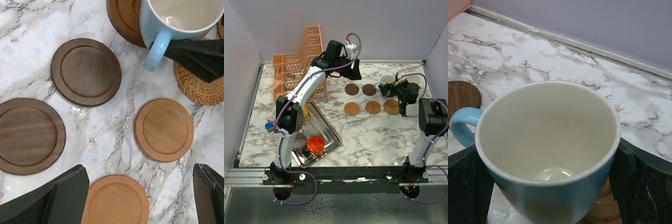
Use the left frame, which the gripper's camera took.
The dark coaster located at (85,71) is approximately 9 centimeters in width.
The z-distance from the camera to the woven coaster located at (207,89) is 42 centimeters.
